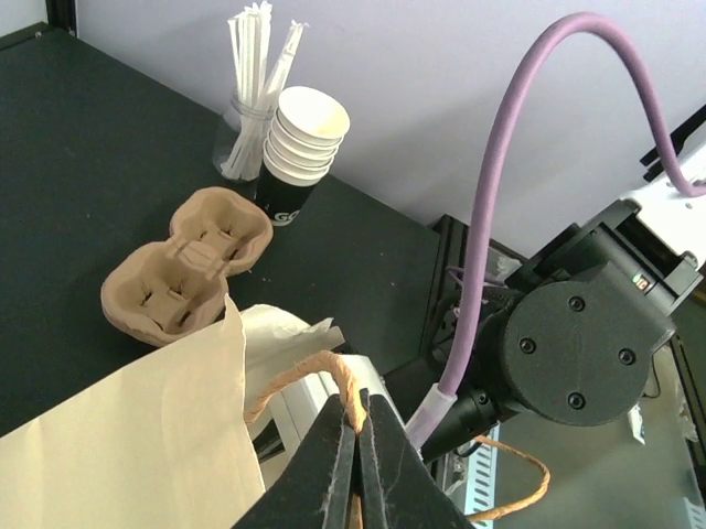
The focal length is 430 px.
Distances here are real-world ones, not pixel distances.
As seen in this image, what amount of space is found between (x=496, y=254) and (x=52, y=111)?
0.725 m

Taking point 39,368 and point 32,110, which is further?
point 32,110

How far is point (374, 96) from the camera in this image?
0.682 meters

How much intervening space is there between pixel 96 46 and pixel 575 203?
34.15 inches

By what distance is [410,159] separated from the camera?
2.438ft

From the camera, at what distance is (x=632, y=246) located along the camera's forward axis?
0.833 feet

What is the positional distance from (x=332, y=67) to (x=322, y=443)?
2.254ft

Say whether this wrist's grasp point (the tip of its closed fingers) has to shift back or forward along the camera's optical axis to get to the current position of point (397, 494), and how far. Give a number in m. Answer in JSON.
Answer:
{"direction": "back", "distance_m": 0.041}

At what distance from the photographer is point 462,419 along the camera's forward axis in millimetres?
236

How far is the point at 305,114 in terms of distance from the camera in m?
0.507

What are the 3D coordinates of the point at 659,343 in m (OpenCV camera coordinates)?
(0.123, 0.031, 0.174)

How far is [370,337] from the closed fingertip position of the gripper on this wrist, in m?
0.483

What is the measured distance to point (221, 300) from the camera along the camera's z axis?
451 mm

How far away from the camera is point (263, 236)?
1.727 ft

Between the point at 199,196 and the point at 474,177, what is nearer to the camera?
the point at 199,196

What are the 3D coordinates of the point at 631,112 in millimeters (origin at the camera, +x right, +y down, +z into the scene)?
(397, -221, 614)

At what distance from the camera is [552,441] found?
598 millimetres

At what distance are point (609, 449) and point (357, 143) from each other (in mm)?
618

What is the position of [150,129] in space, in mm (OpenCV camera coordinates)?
(-298, -201, 629)

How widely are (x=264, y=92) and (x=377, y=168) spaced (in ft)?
0.908

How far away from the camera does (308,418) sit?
17.2 centimetres

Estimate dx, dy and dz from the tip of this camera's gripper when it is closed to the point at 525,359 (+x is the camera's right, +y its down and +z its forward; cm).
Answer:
(6.8, 0.4, 7.9)

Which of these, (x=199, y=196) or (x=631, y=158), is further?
(x=631, y=158)

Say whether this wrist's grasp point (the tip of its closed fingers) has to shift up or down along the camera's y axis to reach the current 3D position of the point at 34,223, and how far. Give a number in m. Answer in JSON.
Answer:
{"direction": "up", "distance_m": 0.082}

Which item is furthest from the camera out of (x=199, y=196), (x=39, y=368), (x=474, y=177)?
(x=474, y=177)

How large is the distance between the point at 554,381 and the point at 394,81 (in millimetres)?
587

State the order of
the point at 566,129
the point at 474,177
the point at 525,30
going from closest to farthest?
the point at 525,30 < the point at 566,129 < the point at 474,177
